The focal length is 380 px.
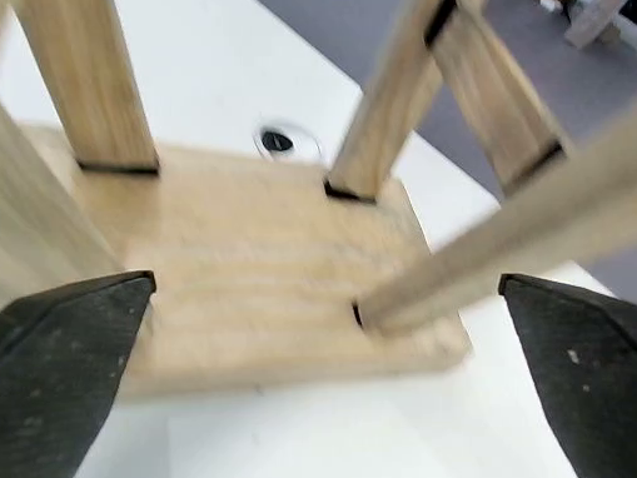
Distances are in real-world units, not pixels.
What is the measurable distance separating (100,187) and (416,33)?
0.564 feet

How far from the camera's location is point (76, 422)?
6.9 cm

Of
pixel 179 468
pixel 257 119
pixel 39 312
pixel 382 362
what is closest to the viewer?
pixel 39 312

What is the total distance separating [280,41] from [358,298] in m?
0.316

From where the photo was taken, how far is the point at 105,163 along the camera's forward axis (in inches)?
8.11

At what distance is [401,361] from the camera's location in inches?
7.66

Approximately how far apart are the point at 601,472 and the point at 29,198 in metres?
0.126

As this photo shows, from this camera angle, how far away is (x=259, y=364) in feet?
0.552

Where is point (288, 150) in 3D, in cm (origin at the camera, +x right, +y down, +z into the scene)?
(-2.3, -6.9, 30.1)

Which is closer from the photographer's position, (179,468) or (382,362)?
(179,468)

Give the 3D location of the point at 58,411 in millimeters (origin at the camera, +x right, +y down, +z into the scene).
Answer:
(-44, 29, 65)

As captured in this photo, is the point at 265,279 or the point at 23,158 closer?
the point at 23,158

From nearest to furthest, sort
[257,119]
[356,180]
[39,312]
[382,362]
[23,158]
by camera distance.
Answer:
[39,312], [23,158], [382,362], [356,180], [257,119]

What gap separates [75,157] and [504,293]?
20.6 centimetres

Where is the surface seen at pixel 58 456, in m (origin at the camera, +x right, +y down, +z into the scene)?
(-0.044, 0.037, 0.064)

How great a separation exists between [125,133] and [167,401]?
133 millimetres

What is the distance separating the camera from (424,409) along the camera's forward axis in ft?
0.656

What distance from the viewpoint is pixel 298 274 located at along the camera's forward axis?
0.204m

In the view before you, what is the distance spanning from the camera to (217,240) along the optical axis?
0.202 metres

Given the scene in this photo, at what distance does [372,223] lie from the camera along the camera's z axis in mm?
249

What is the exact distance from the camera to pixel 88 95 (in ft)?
0.608

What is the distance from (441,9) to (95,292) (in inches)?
7.18

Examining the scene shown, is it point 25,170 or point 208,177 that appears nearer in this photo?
point 25,170
